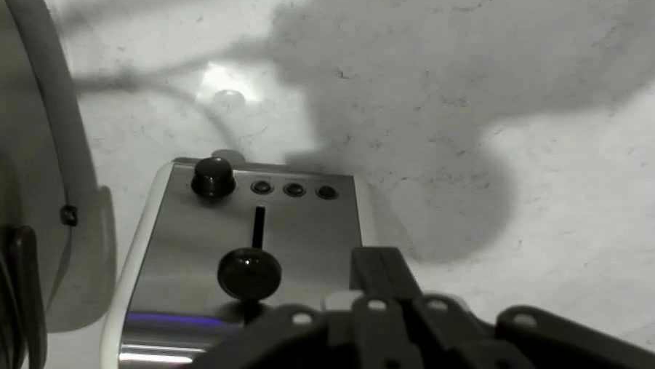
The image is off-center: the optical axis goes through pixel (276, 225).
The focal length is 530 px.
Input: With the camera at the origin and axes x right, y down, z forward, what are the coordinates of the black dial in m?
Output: -0.042, -0.031, 0.344
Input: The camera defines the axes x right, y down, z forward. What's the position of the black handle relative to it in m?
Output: -0.154, 0.051, 0.322
